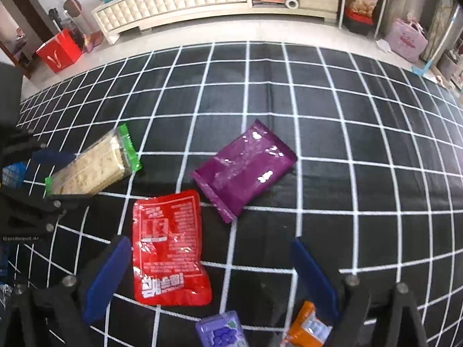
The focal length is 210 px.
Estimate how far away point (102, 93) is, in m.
0.271
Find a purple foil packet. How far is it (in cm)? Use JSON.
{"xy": [249, 165], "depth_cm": 16.4}
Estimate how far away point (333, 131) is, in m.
0.171
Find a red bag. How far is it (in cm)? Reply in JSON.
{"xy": [171, 276], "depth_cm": 14.5}
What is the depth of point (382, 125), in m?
0.161
